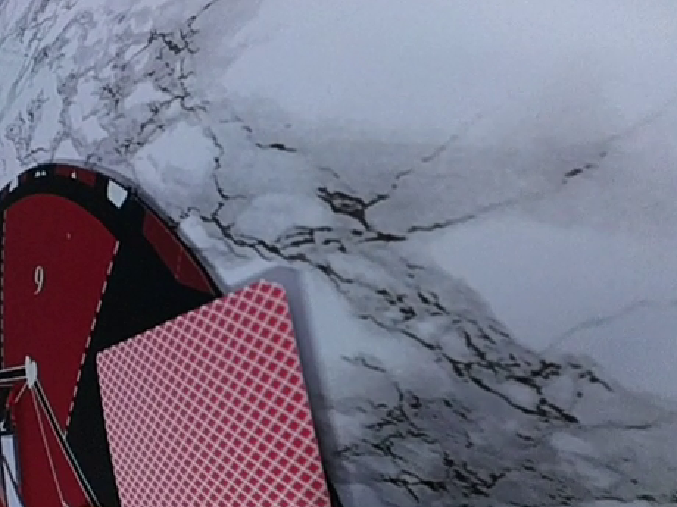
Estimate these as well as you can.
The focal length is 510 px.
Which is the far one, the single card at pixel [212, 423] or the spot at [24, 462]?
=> Out of the single card at pixel [212, 423] and the spot at [24, 462], the one further from the camera is the spot at [24, 462].
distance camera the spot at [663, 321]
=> The distance from the camera to the spot at [663, 321] is 0.070 m.
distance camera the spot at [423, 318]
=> Looking through the camera, the spot at [423, 318] is about 0.096 m away.
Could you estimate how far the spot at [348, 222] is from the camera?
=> The distance between the lens and the spot at [348, 222] is 0.108 m.
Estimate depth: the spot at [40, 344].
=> Looking through the camera, the spot at [40, 344] is about 0.194 m away.
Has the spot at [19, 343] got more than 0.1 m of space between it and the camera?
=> yes
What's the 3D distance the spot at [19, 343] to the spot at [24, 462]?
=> The spot at [19, 343] and the spot at [24, 462] sit about 0.061 m from each other.
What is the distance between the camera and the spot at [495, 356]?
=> The camera is separated from the spot at [495, 356] by 0.086 m.
